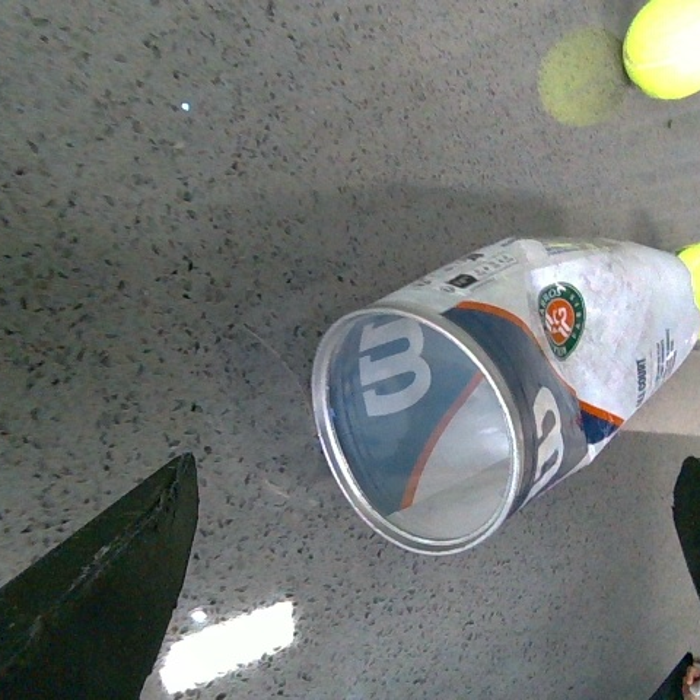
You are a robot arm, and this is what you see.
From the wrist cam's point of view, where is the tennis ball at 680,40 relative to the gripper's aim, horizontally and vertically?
right 17.8cm / up 6.2cm
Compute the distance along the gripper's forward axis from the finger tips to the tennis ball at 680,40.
32.7cm
